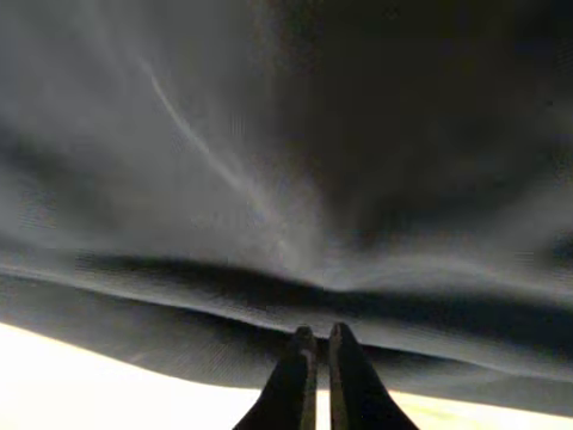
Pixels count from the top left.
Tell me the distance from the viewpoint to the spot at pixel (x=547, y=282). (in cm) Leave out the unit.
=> 10.5
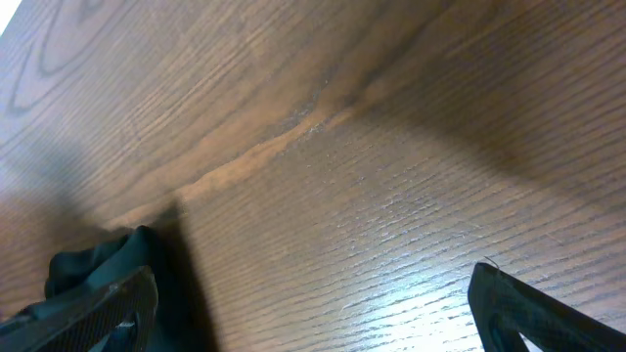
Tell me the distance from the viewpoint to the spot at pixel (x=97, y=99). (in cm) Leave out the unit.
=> 31.6
